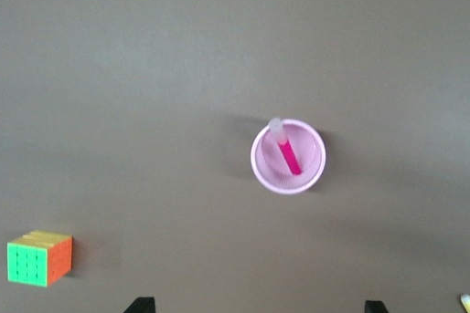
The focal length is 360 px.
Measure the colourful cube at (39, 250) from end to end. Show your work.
Actual size: about 8.7 cm
Edges: (39, 231), (39, 286)
Size in the image = 286 - 231 = 55 px
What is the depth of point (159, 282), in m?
0.576
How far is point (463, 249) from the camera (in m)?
0.545
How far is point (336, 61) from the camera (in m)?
0.494
